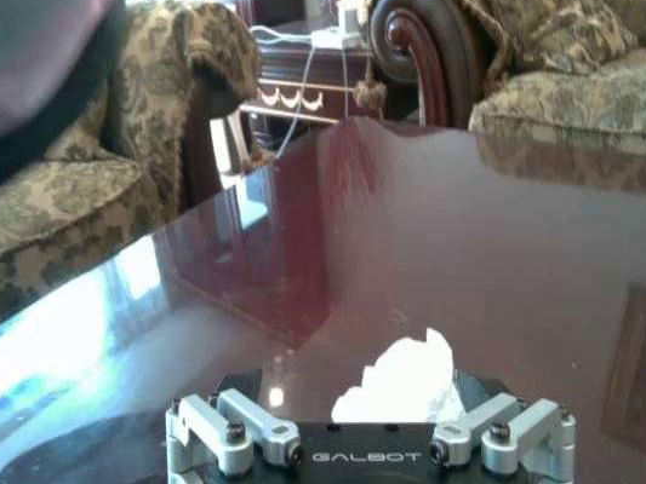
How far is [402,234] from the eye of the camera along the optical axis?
16.45 inches

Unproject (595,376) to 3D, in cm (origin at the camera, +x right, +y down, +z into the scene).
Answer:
(18.2, 6.8, 25.4)

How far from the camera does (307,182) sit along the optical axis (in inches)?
21.58

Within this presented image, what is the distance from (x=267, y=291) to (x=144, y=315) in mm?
111

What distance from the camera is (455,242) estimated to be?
0.394 metres

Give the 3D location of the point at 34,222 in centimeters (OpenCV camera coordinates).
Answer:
(-52.6, -2.7, 73.1)

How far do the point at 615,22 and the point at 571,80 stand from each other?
30.1cm

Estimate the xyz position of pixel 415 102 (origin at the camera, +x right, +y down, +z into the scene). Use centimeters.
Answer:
(27.8, -31.5, 117.6)

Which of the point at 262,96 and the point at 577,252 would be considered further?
the point at 262,96

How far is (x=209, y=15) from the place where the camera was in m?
0.927

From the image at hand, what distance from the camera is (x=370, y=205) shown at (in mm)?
475

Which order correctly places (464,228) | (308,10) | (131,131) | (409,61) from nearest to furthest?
1. (464,228)
2. (131,131)
3. (409,61)
4. (308,10)

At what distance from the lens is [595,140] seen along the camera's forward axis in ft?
2.685

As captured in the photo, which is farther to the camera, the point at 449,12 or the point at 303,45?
the point at 303,45

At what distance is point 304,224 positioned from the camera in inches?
17.96

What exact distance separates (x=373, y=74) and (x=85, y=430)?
1.098 meters

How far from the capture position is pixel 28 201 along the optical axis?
77.1 centimetres

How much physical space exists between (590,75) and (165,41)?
994mm

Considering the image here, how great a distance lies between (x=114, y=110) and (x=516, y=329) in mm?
977

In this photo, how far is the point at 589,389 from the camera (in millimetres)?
248

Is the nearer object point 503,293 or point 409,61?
point 503,293

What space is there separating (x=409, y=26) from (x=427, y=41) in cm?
6.0

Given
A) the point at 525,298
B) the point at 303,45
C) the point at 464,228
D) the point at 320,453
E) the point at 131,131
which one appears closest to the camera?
the point at 320,453
